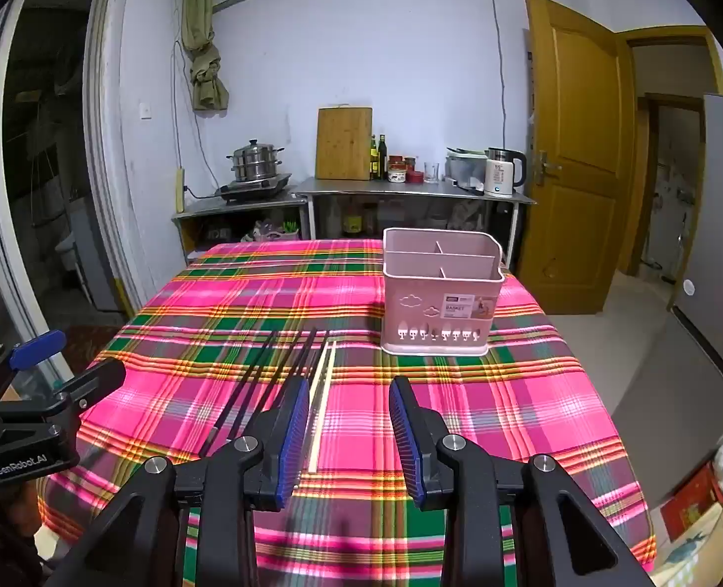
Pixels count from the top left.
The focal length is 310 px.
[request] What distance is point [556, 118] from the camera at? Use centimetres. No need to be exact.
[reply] 116 centimeters from the camera.
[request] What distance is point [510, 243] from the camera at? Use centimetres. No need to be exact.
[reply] 144 centimeters from the camera.
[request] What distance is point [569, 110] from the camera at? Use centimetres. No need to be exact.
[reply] 112 centimeters from the camera.
